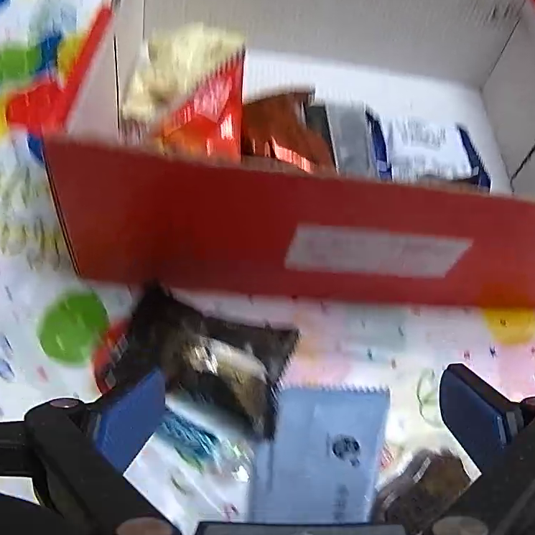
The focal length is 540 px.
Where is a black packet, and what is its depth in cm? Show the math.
Location: (227, 363)
Endpoints: (125, 334), (278, 381)
Apparent size = sqrt((278 - 125)^2 + (381 - 334)^2) = 160 px
Physical size ≈ 7.3 cm
Distance from the camera = focal length * physical size / apparent size = 540 * 7.3 / 160 = 24.6 cm
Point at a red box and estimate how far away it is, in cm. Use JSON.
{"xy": [390, 26], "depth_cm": 37.4}
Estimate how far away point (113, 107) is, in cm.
27.8
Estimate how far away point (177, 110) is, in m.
0.25
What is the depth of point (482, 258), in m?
0.25
